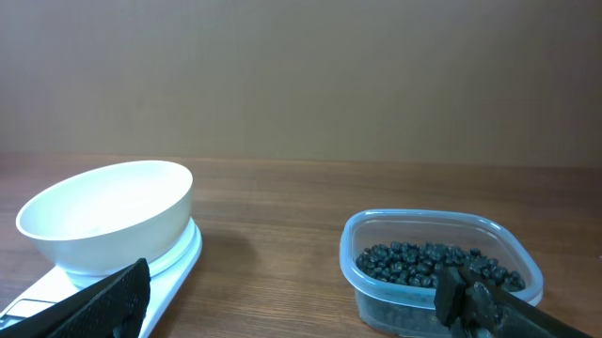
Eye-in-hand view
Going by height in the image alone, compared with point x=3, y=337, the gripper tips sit higher.
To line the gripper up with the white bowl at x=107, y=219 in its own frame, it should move 246 mm left and 149 mm down.
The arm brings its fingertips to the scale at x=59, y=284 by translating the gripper 252 mm left, 173 mm down and 164 mm forward.
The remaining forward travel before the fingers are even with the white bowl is 252 mm.
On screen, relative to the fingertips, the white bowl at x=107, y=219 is higher.
